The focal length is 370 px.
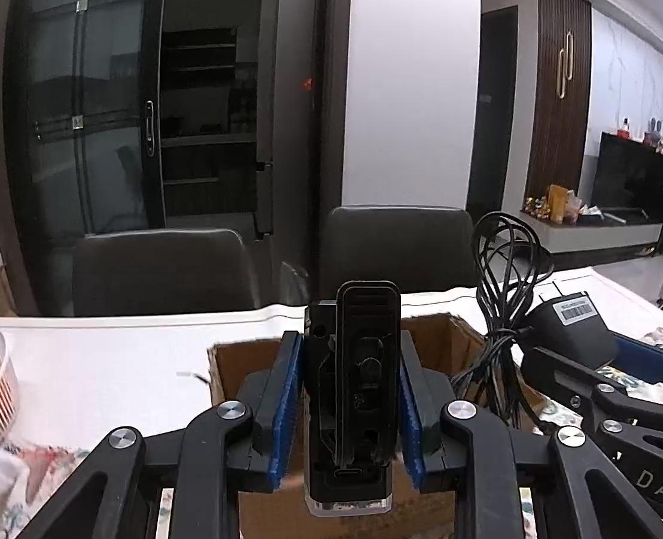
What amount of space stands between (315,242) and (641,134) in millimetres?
3546

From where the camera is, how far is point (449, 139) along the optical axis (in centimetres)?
144.6

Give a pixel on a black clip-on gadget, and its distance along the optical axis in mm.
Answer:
(352, 399), 95 mm

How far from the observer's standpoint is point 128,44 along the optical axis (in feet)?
3.52

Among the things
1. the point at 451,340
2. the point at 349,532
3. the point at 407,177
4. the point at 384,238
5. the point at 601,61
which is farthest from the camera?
the point at 601,61

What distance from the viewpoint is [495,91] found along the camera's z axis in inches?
106.66

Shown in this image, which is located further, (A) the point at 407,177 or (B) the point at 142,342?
(A) the point at 407,177

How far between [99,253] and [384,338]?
69.5 centimetres

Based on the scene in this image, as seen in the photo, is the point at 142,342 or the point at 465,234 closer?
the point at 142,342

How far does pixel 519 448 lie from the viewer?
67mm

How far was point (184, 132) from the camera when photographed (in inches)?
116.08

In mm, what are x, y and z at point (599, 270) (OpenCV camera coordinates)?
(2214, 45, 2460)

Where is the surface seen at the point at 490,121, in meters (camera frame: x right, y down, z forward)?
(1.413, -1.309, 2.871)

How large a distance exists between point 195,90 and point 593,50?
353.3cm

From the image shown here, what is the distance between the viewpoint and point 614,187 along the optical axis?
102.93 inches

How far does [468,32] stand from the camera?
124.4cm

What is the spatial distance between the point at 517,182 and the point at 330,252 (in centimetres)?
243.0

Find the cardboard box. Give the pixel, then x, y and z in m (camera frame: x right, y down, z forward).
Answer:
(337, 525), at (0.002, 0.188, 0.222)

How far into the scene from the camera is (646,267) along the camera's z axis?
2.56 m
